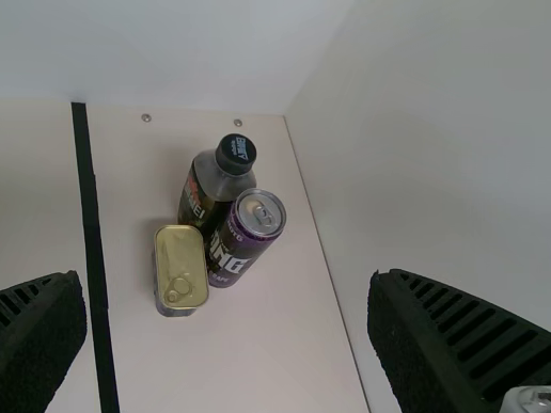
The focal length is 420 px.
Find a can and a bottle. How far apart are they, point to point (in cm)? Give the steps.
Can: pixel (254, 221), depth ≈ 41.0 cm
Bottle: pixel (221, 175), depth ≈ 43.2 cm
Gap in the image plane ≈ 6.0 cm
Depth gap = 43.2 - 41.0 = 2.2 cm
Distance = sqrt(gap in the image plane^2 + depth gap^2) = sqrt(6.0^2 + 2.2^2) = 6.4 cm
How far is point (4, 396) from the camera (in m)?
0.07
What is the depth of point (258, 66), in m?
0.58
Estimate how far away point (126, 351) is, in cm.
46.3
